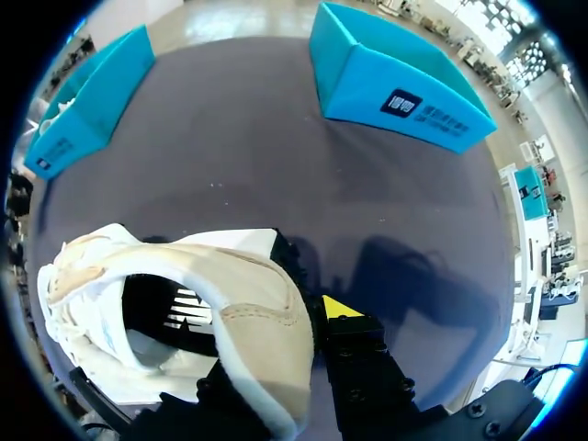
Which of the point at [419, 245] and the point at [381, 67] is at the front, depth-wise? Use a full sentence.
In the depth comparison of the point at [419, 245] and the point at [381, 67], the closer one is the point at [381, 67].
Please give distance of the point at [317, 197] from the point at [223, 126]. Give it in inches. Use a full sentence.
In the real scene, the point at [317, 197] and the point at [223, 126] are separated by 6.8 inches, point to point.
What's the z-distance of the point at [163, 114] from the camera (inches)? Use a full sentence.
The distance between the lens and the point at [163, 114] is 8.7 inches.
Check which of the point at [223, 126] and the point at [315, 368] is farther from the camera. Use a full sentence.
As for the point at [223, 126] and the point at [315, 368], the farther away is the point at [223, 126].
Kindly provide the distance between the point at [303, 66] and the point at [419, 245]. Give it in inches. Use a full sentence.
A straight line from the point at [303, 66] to the point at [419, 245] would be 15.7 inches long.
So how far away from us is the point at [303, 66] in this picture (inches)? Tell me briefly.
The point at [303, 66] sits 11.6 inches from the camera.
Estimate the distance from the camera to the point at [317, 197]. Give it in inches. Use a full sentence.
The distance between the lens and the point at [317, 197] is 9.5 inches.
